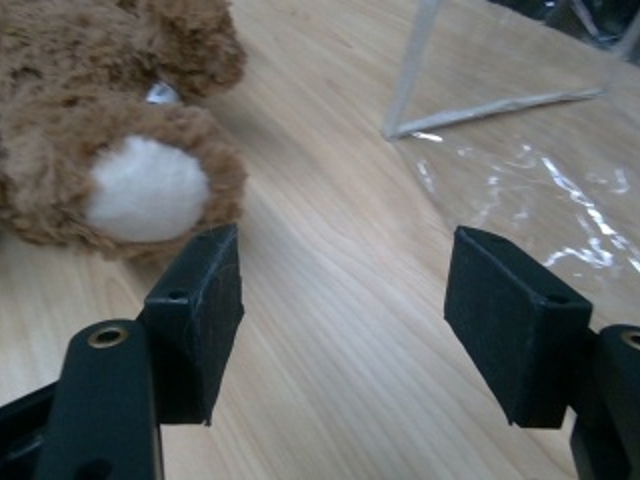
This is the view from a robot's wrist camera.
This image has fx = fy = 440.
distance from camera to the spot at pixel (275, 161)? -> It's 12.1 inches away.
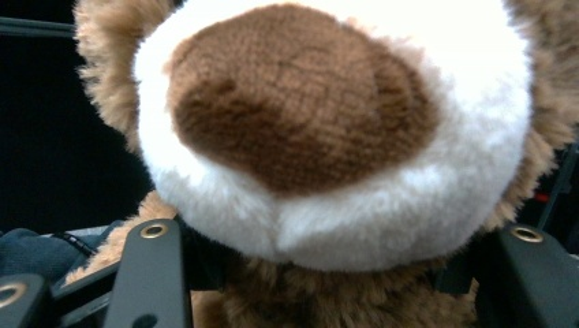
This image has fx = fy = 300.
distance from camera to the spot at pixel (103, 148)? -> It's 48.6 inches away.
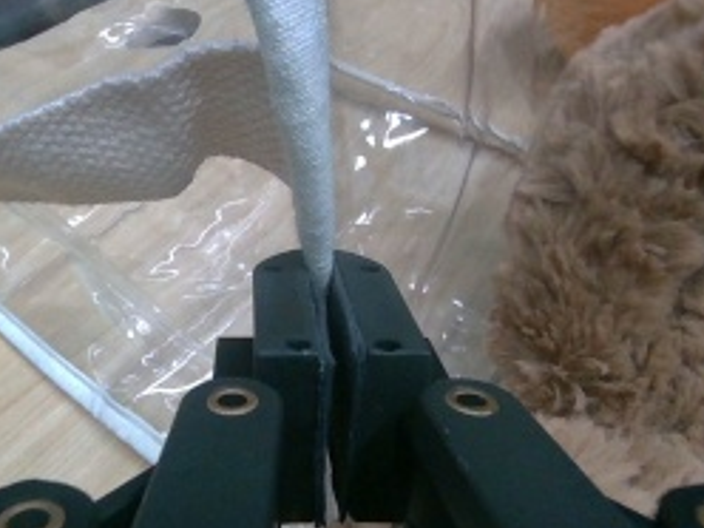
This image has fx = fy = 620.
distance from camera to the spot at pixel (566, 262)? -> It's 7.3 inches away.
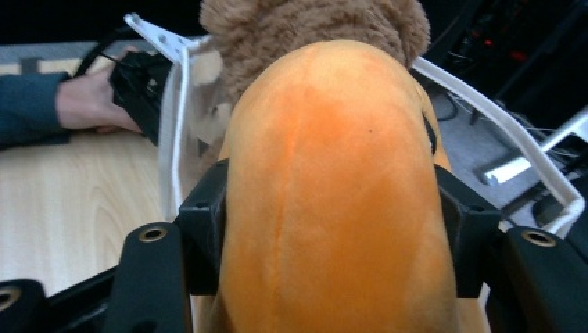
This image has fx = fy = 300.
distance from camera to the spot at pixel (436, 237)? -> It's 2.6 inches away.
